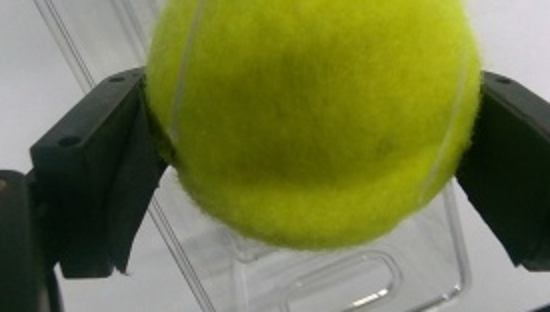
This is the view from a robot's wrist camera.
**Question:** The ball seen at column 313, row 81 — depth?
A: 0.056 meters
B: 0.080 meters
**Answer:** B

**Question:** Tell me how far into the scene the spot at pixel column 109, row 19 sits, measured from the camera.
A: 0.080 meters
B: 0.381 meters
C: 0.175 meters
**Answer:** C

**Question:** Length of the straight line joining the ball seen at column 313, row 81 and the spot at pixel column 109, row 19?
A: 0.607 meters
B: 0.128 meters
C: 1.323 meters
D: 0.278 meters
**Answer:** B

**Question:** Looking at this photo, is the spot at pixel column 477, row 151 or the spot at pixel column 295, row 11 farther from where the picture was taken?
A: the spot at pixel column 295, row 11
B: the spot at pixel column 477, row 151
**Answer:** B

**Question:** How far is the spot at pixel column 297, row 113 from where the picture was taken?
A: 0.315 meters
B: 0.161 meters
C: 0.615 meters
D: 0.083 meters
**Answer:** D

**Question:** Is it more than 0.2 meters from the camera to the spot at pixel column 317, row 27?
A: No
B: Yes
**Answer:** A

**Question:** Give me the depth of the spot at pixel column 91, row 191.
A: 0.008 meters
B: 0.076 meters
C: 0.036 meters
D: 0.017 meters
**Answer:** B

